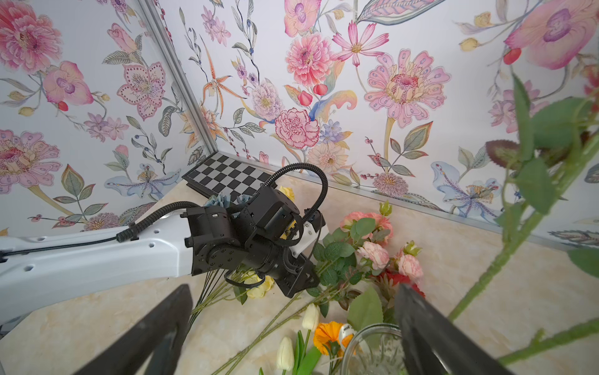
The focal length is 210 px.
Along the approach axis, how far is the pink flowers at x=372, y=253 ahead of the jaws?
241 mm forward.
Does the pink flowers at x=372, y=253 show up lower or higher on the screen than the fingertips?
The pink flowers at x=372, y=253 is higher in the camera image.
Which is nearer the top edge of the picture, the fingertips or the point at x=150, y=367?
The fingertips are nearer the top of the picture than the point at x=150, y=367.
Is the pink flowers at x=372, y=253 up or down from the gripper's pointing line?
Go down.
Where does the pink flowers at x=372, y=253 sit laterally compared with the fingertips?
Around 152 mm right.
